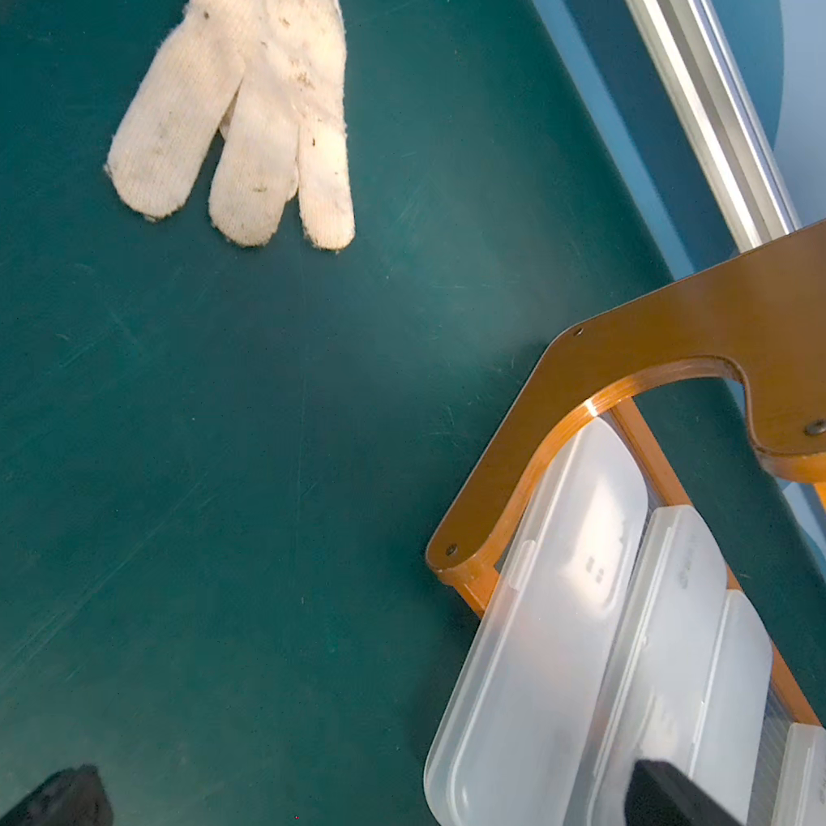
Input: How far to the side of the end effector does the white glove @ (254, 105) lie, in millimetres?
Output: 47 mm to the left
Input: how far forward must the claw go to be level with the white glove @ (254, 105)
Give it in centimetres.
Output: 20.4 cm
